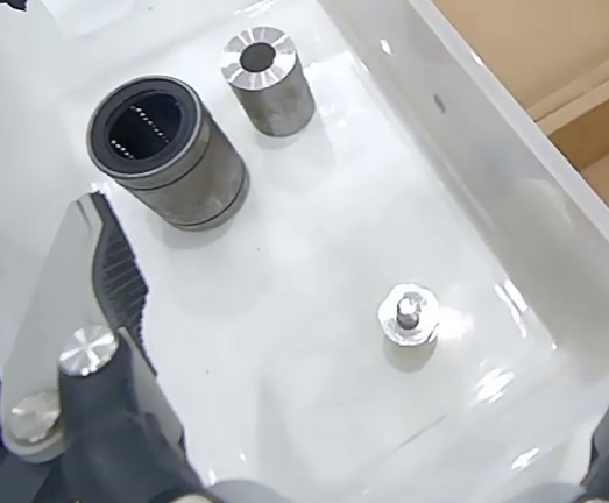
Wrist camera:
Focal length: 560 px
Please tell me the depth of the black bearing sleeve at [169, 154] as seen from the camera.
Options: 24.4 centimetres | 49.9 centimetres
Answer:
24.4 centimetres
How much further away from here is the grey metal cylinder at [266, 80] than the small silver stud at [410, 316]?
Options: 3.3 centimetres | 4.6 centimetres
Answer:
4.6 centimetres
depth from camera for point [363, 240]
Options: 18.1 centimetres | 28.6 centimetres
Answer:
28.6 centimetres
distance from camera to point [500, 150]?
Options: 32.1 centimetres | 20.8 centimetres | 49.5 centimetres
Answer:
20.8 centimetres
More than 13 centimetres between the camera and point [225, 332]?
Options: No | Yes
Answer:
Yes
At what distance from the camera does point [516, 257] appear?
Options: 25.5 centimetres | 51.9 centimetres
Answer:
25.5 centimetres
